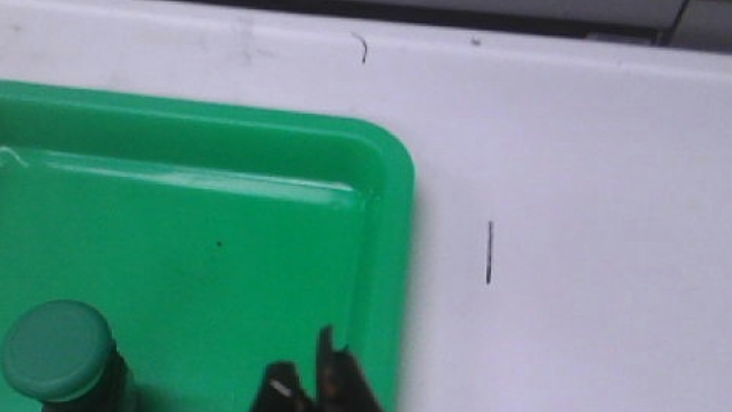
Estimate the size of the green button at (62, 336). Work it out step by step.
Real size ~ 3.5 cm
Opposite edges: (33, 397), (79, 303)
Apparent size = sqrt((79 - 33)**2 + (397 - 303)**2) = 105 px
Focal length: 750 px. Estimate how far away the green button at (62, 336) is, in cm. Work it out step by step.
Distance = focal length * real size / apparent size = 750 * 3.5 / 105 = 25.0 cm
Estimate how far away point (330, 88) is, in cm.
45.2
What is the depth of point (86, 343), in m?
0.26
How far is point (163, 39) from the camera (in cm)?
48.0
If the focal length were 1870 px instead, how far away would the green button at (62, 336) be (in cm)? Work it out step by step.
Distance = focal length * real size / apparent size = 1870 * 3.5 / 105 = 62.3 cm
